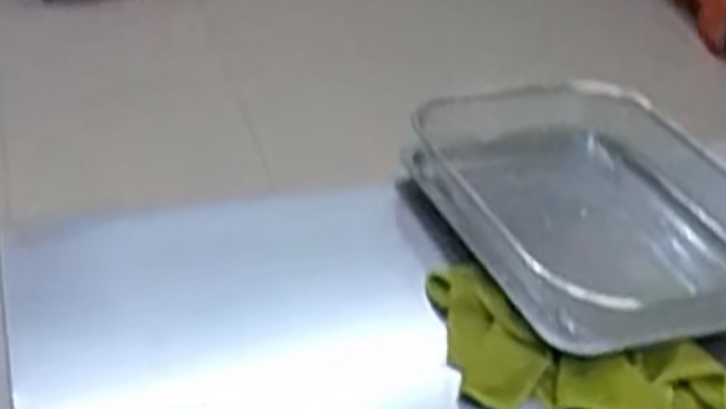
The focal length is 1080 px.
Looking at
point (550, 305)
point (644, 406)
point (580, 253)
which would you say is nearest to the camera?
point (644, 406)

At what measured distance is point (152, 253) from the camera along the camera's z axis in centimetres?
101.9

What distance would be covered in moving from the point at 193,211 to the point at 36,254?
0.154 metres

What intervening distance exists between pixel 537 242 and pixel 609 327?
0.532ft

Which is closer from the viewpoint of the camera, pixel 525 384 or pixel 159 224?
pixel 525 384

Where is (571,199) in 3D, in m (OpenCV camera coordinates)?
(0.204, -0.005, 1.063)

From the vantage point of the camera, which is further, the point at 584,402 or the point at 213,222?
the point at 213,222

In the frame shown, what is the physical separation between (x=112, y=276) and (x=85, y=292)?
3.4cm

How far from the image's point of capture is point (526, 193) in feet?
3.514

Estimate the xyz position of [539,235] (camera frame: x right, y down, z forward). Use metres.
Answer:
(0.170, 0.030, 1.046)

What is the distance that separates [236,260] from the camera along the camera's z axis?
3.401ft

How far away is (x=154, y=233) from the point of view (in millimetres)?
1011

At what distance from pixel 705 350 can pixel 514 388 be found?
0.556 ft

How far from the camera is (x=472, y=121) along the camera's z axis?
1.101 metres

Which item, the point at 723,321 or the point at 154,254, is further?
the point at 154,254

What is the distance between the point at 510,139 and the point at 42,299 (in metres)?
0.492

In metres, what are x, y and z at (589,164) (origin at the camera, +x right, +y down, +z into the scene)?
(0.227, -0.040, 1.089)

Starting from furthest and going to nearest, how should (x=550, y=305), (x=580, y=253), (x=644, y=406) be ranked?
1. (x=580, y=253)
2. (x=550, y=305)
3. (x=644, y=406)

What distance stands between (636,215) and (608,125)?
0.115 metres

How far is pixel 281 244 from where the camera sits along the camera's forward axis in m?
1.032

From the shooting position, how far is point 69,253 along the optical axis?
3.329 ft

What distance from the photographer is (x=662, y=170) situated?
1081 millimetres

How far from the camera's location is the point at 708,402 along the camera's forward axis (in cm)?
85.4
